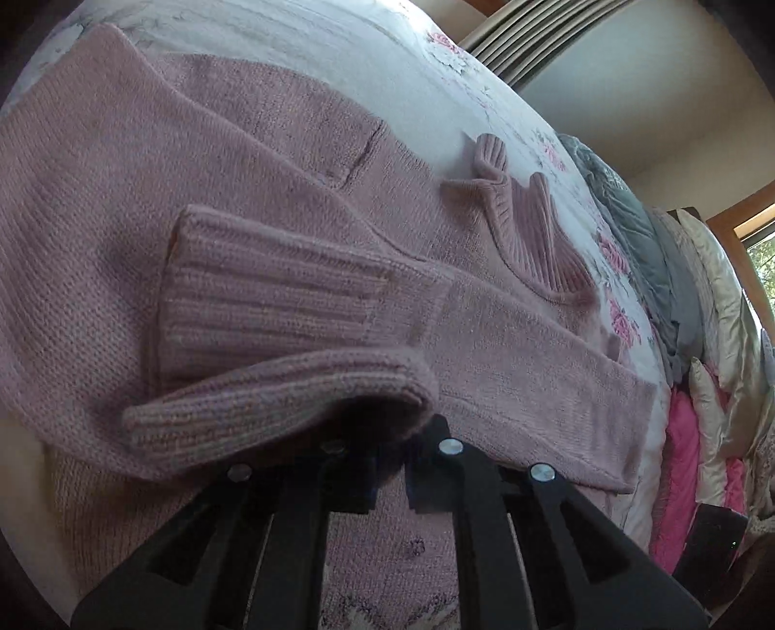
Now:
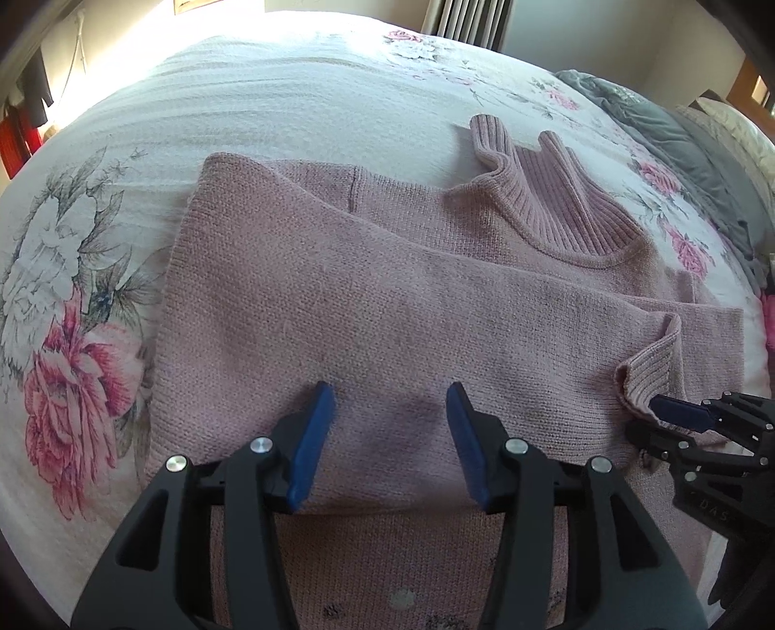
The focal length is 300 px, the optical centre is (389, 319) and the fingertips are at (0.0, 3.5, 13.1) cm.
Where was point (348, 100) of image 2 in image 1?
[386, 66]
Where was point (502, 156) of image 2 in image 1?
[502, 173]
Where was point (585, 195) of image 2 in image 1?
[554, 238]
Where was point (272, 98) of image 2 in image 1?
[324, 31]
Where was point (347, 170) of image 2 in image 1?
[375, 118]
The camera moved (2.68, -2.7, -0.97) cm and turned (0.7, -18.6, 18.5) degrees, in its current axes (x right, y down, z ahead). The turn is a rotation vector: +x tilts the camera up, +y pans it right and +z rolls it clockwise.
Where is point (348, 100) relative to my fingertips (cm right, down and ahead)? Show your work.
Same point in image 1: (386, 66)
Lens distortion: too large to triangulate
Depth ≈ 21.5 cm
Right of the camera ≈ -3.7 cm
Down from the camera ≈ -19.9 cm
Offset = (right, down, depth) - fingertips = (-3.7, -19.9, 21.5) - (0.0, 3.5, 13.1) = (-3.7, -23.4, 8.4) cm
If I closed now, would that point be between the fingertips? no
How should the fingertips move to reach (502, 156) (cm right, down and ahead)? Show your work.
Same point in image 1: (502, 173)
Lens distortion: too large to triangulate
Depth ≈ 18.4 cm
Right of the camera ≈ 8.2 cm
Down from the camera ≈ -11.9 cm
Offset = (right, down, depth) - fingertips = (8.2, -11.9, 18.4) - (0.0, 3.5, 13.1) = (8.2, -15.4, 5.3) cm
If I closed now, would that point be between the fingertips? no
